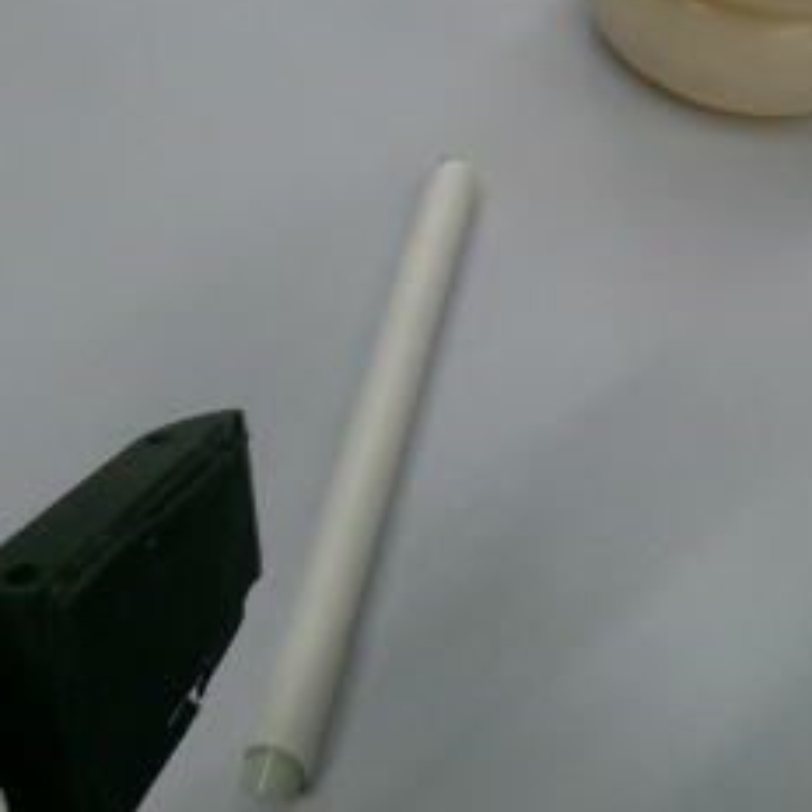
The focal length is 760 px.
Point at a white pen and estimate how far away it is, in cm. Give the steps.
Pixel: (369, 463)
Edges: (332, 471), (392, 490)
Size in pixels = sqrt((392 - 332)**2 + (490 - 471)**2) = 63 px
Actual size ~ 1.4 cm
Depth = focal length * actual size / size in pixels = 760 * 1.4 / 63 = 16.9 cm
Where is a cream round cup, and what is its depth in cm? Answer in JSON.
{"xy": [771, 36], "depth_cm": 18.3}
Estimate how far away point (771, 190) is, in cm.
20.4
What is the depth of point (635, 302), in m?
0.188
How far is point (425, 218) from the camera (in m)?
0.193
